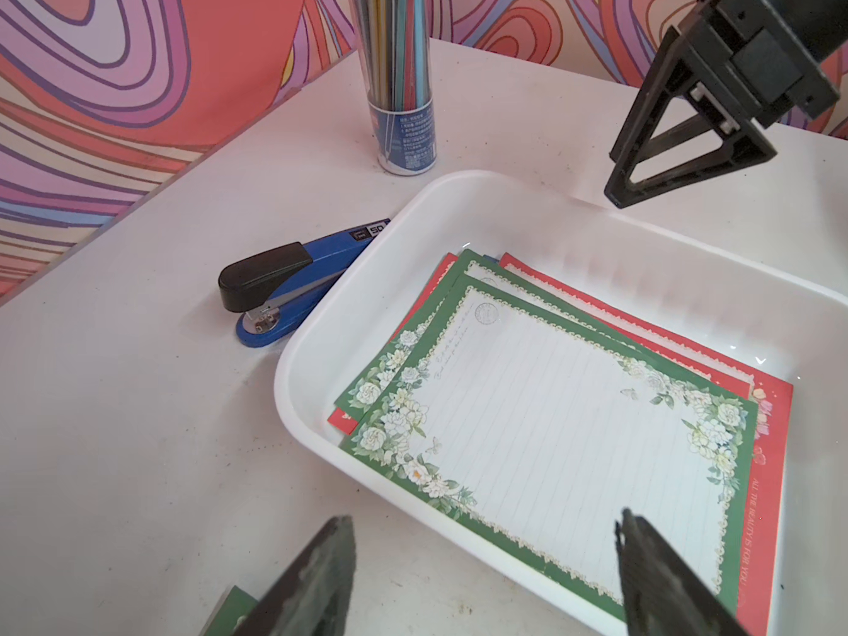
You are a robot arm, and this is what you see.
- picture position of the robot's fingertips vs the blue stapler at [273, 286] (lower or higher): lower
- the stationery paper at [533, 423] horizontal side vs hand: right
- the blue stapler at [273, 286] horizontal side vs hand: left
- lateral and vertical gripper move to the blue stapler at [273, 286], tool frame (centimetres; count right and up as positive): -15.9, -4.6
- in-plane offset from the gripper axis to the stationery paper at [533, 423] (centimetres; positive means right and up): 3.6, -12.3
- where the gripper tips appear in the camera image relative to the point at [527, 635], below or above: above
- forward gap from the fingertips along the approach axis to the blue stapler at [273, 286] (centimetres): 22.9
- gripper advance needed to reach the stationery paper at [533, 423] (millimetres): 174
